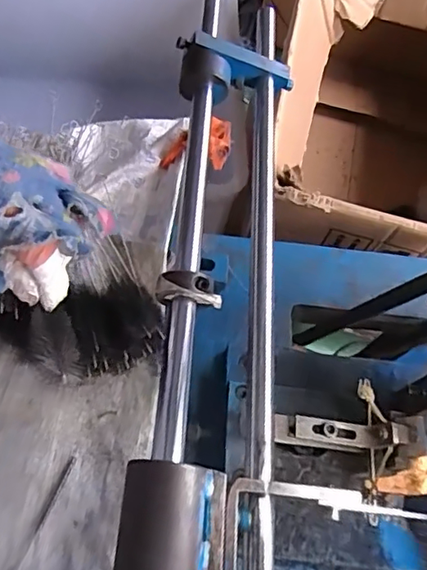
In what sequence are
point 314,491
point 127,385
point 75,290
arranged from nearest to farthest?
point 314,491 < point 75,290 < point 127,385

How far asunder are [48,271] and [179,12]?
0.68 metres

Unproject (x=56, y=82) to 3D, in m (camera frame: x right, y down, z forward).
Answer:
(-0.280, -0.362, 0.925)

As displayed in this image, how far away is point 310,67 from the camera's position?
2.332 ft

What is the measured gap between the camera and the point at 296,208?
0.54 metres

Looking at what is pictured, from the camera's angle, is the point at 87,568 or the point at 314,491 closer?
the point at 314,491

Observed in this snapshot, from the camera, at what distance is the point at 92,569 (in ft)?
1.23

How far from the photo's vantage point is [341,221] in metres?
0.55

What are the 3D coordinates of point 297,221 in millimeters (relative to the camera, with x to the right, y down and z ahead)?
(84, -68, 563)

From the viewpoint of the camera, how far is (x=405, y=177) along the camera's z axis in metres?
0.88

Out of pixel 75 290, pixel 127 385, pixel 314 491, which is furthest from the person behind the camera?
pixel 127 385

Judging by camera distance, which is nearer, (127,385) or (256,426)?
(256,426)

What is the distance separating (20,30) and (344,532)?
2.800 ft

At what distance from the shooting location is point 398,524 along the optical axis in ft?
1.31

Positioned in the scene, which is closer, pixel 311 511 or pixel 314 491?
pixel 314 491

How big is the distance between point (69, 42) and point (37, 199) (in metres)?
0.71

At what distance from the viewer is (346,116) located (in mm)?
931

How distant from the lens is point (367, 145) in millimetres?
922

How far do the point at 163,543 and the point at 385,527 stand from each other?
18.3cm

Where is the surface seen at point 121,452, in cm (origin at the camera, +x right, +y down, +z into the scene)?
(-6.3, 10.7, 40.4)

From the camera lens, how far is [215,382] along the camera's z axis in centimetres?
43.9

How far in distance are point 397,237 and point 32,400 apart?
1.190 feet

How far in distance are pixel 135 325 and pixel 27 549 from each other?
0.15 metres
